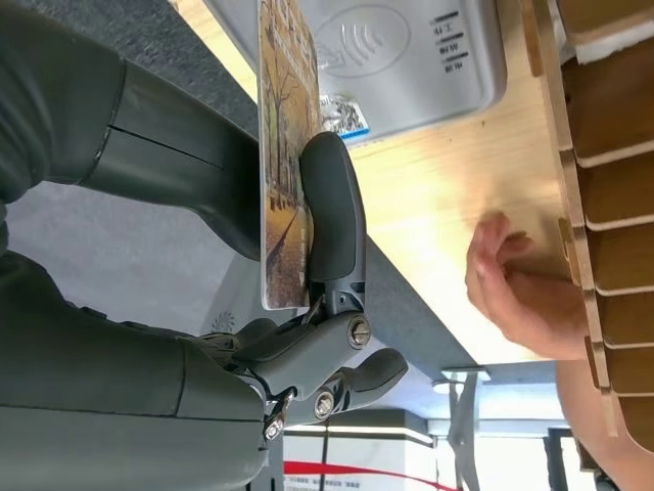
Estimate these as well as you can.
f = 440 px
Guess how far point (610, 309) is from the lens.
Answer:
The estimated depth of point (610, 309) from the camera is 171 mm.
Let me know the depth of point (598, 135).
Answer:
In camera coordinates, point (598, 135) has a depth of 131 mm.
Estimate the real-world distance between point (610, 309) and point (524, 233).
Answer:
Measured in 3D, the distance from point (610, 309) to point (524, 233) is 140 mm.
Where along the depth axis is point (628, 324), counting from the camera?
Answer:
The distance between the lens and point (628, 324) is 165 mm.
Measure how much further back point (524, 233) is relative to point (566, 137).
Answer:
From the viewpoint, point (524, 233) is farther than point (566, 137) by approximately 177 mm.
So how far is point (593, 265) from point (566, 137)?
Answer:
The direct distance between point (593, 265) and point (566, 137) works out to 53 mm.
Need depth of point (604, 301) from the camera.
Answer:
In camera coordinates, point (604, 301) has a depth of 172 mm.
